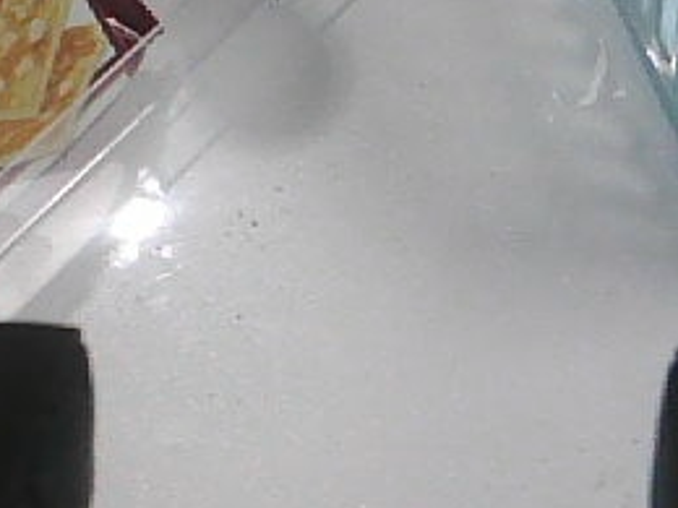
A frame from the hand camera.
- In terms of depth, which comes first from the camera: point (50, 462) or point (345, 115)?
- point (50, 462)
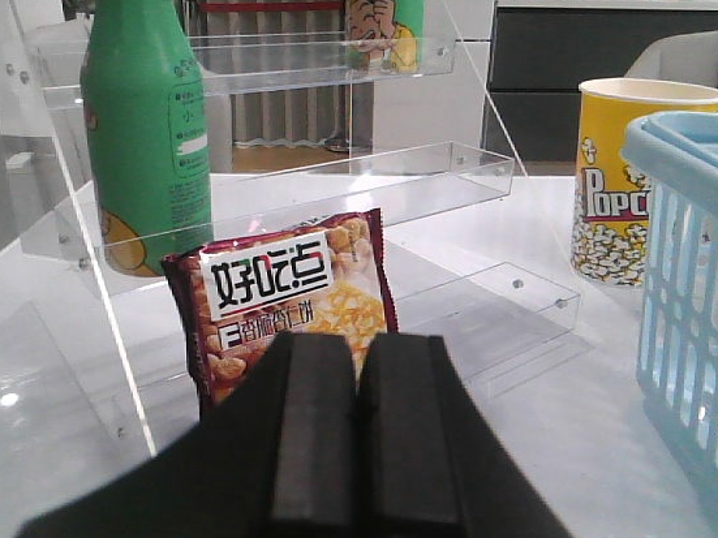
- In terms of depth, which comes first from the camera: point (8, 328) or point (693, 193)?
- point (693, 193)
